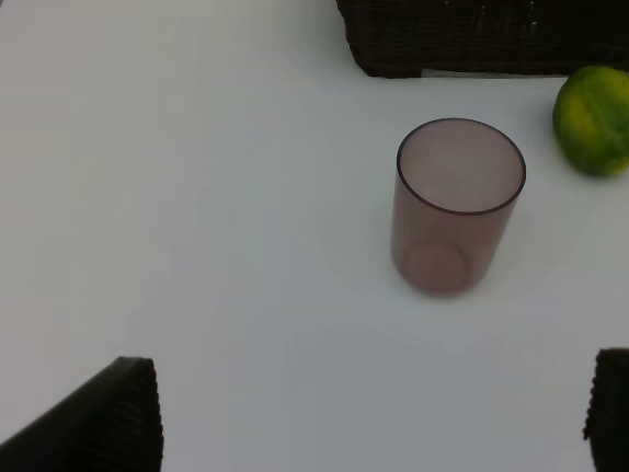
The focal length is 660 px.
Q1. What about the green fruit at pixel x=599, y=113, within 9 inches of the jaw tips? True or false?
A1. False.

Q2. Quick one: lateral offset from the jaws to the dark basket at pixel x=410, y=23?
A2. 1.5 inches right.

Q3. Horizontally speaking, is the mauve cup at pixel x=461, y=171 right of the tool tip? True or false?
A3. True.

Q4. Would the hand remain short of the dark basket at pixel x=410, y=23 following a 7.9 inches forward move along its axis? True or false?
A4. True.

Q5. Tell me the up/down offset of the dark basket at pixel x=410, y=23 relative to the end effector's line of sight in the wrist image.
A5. 0.5 inches up.

